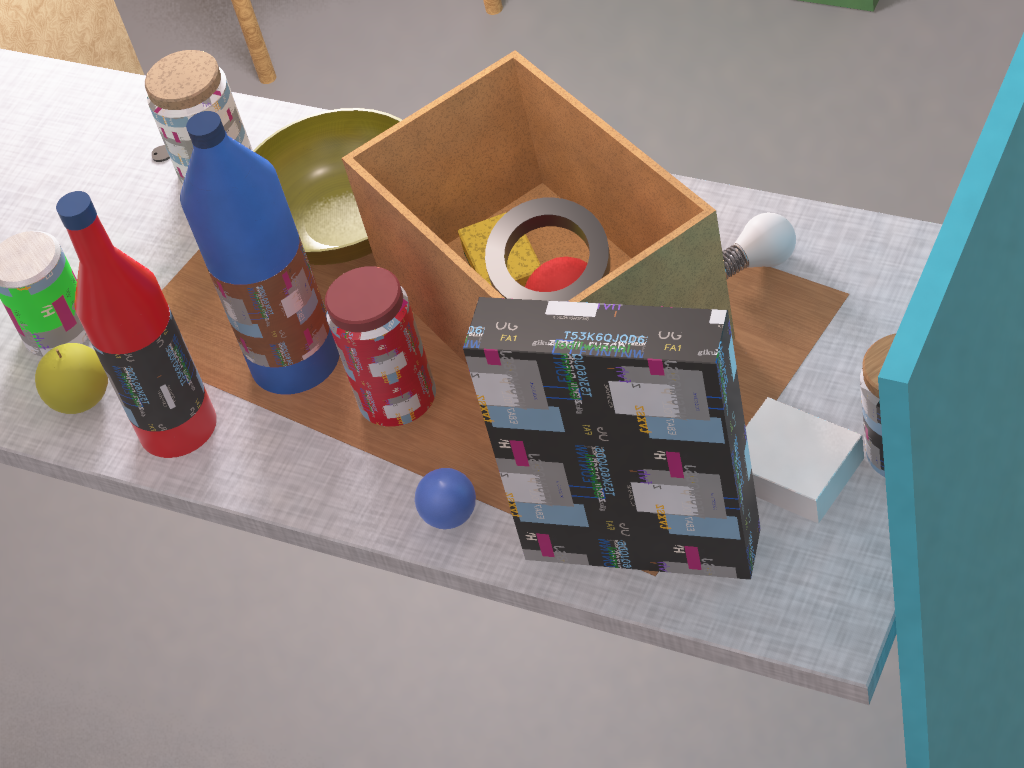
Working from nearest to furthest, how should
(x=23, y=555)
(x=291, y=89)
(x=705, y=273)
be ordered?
1. (x=705, y=273)
2. (x=23, y=555)
3. (x=291, y=89)

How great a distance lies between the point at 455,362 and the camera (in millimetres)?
2021

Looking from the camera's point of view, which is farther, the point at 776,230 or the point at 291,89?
the point at 291,89

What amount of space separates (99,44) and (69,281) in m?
1.062

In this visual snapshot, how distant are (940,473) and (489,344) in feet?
1.159

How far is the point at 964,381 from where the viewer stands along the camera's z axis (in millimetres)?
1551

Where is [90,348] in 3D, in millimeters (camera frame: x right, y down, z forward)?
(-402, -34, 2051)

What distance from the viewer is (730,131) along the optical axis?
318.2 centimetres

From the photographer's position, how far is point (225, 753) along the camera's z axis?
2639 mm

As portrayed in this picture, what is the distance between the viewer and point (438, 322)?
79.44 inches

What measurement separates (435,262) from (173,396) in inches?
10.62

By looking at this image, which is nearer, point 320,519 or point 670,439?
point 670,439

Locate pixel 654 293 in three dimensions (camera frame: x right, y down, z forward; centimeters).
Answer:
(12.4, -7.9, 186.7)

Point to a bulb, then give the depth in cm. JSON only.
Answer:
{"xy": [761, 244], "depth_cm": 199.3}

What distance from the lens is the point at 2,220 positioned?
226.3cm

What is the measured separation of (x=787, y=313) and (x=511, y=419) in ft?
1.287

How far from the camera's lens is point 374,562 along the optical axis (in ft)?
6.273

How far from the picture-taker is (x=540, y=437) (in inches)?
67.51
